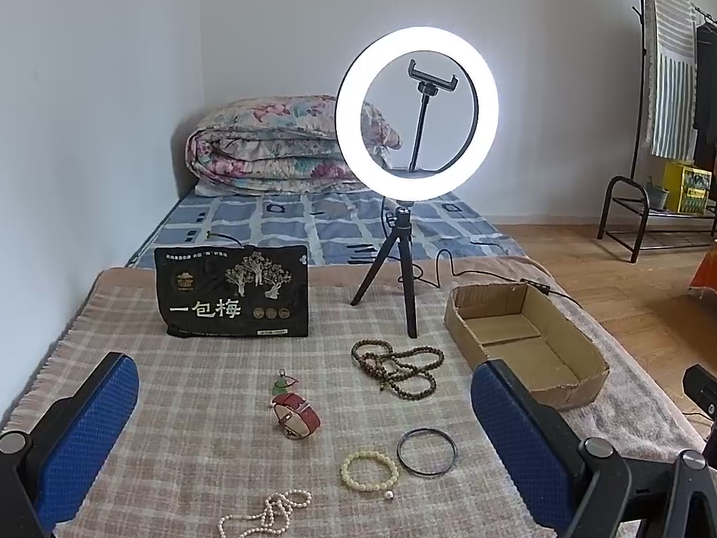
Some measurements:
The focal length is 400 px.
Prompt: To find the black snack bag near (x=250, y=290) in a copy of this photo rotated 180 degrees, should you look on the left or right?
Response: Right.

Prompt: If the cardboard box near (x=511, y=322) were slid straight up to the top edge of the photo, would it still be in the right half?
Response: Yes.

